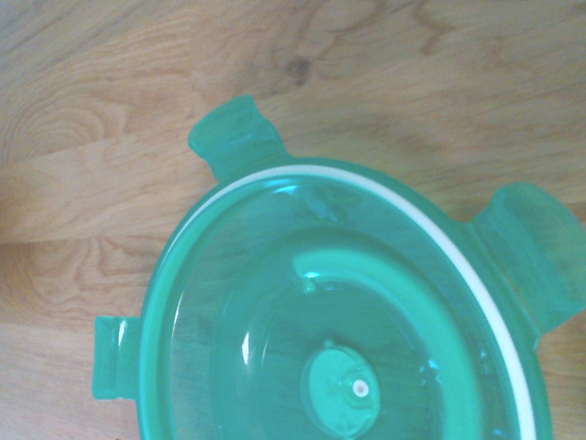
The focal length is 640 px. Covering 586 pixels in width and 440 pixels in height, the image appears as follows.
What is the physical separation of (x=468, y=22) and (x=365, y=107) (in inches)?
1.67

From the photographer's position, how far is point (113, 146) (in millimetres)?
325

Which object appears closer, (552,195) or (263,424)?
(552,195)

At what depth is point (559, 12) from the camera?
0.18 m

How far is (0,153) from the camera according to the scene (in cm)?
41.0

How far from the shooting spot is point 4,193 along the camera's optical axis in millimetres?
406

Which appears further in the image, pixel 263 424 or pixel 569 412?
pixel 263 424

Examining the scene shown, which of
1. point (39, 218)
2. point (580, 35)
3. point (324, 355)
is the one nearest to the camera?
point (580, 35)

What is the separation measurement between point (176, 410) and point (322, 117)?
0.433ft

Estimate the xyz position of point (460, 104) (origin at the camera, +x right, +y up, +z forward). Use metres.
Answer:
(0.051, 0.035, 0.198)

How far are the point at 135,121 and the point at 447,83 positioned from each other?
167 mm

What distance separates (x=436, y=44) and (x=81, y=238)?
0.22 metres

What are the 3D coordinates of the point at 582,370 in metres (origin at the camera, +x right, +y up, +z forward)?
(0.077, -0.040, 0.175)

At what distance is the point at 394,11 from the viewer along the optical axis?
0.704 ft

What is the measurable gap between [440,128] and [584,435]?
0.10 metres

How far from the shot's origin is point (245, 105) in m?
0.26

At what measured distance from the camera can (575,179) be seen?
0.18 meters

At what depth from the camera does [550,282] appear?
177 mm

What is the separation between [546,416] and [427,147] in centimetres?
8.5

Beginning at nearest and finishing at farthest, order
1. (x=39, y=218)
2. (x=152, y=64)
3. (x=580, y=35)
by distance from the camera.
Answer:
(x=580, y=35)
(x=152, y=64)
(x=39, y=218)

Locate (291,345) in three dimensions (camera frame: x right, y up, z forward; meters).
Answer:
(-0.001, -0.045, 0.232)

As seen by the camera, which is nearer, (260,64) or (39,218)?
(260,64)

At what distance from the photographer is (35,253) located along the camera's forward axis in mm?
378
